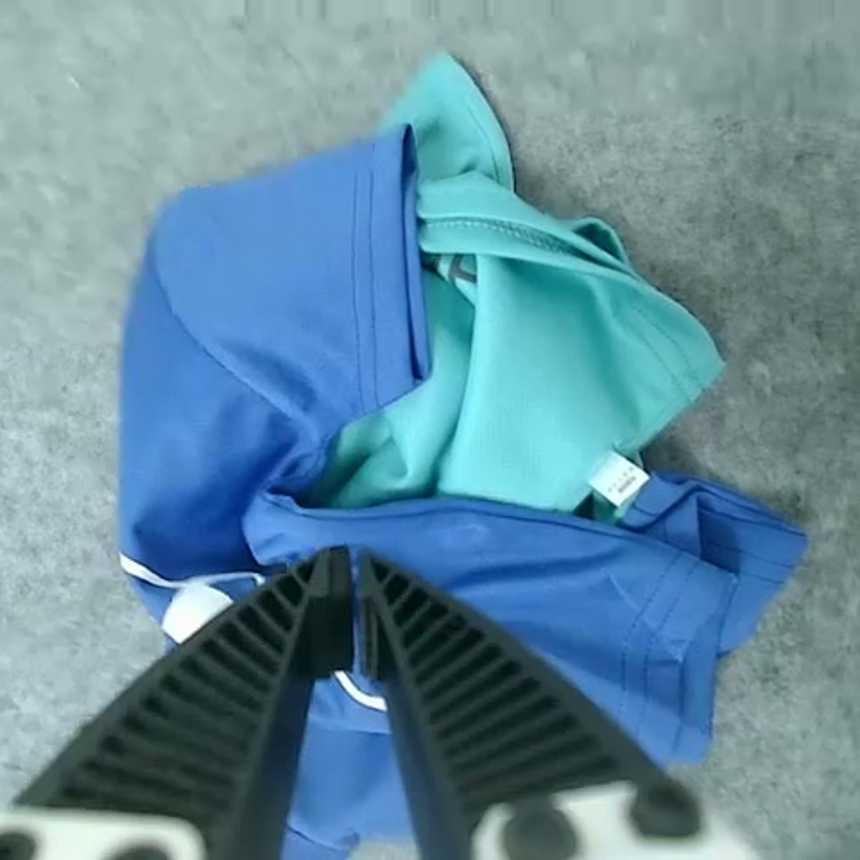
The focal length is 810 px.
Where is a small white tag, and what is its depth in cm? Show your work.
Position in the image: (619, 479)
Opposite edges: (605, 497), (631, 463)
Size in pixels = sqrt((631 - 605)^2 + (497 - 463)^2) = 43 px
Actual size: about 1.4 cm
Depth = focal length * actual size / size in pixels = 810 * 1.4 / 43 = 26.4 cm
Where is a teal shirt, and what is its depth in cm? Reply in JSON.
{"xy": [563, 362], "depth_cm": 25.2}
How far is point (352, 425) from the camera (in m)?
0.269
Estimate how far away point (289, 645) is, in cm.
10.8
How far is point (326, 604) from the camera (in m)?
0.121
